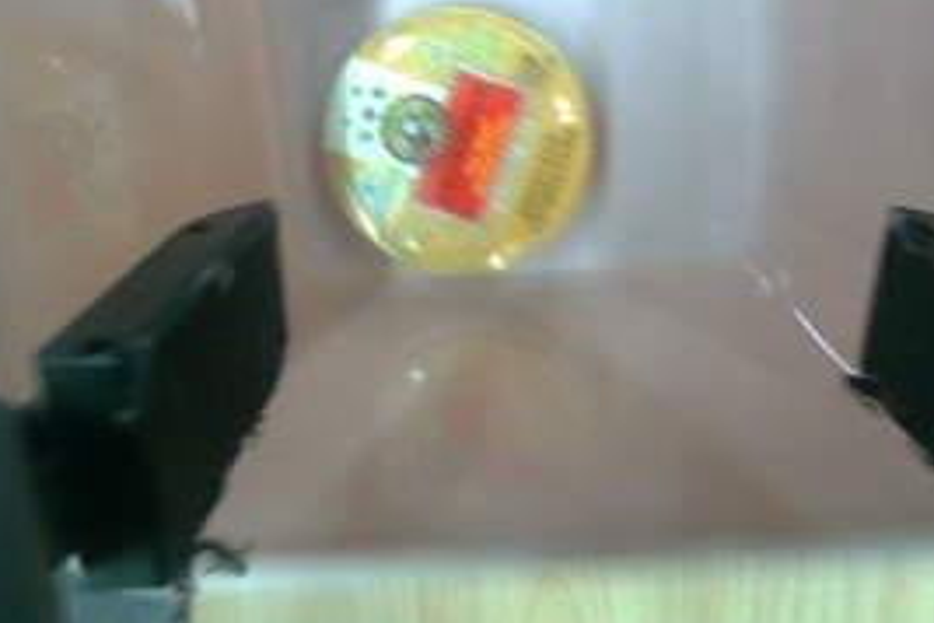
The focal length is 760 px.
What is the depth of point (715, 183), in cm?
22.6
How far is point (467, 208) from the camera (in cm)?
20.9
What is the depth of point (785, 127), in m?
0.22
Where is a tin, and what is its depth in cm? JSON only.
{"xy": [460, 141], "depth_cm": 20.5}
